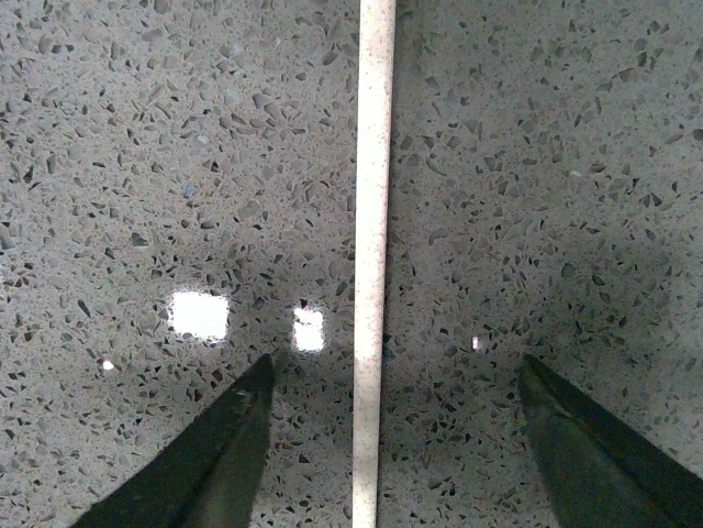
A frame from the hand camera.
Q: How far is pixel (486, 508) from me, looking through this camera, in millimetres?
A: 107
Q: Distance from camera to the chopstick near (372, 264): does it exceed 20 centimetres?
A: no
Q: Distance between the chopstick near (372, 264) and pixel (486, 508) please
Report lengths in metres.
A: 0.067
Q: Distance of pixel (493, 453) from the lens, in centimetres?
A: 10.4
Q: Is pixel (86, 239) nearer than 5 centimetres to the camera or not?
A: no
